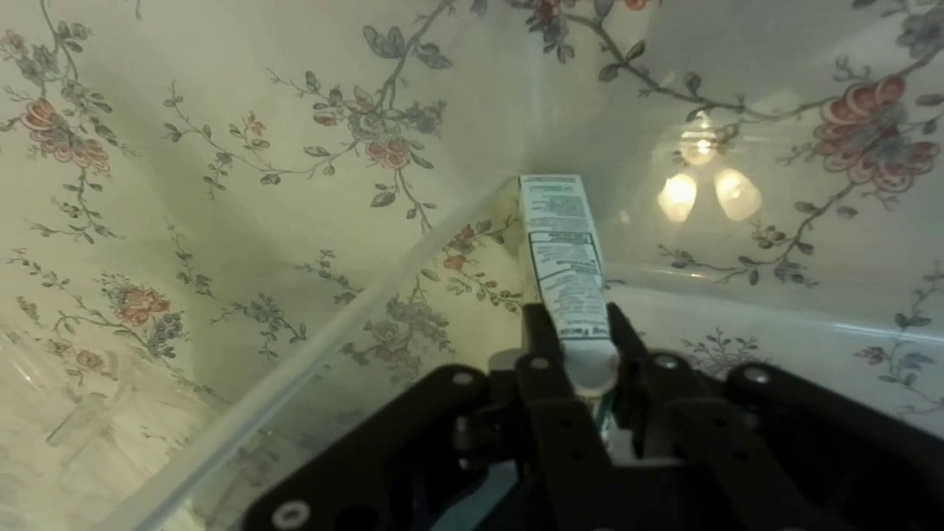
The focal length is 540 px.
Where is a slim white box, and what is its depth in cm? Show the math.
Position in the image: (567, 273)
Endpoints: (537, 291), (602, 278)
Apparent size = √((602 - 537)² + (291 - 278)²) = 66 px
Physical size ≈ 1.9 cm
Distance from the camera = focal length × physical size / apparent size = 540 × 1.9 / 66 = 15.5 cm
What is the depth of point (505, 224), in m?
0.23
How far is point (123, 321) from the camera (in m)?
0.35
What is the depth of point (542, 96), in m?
0.19
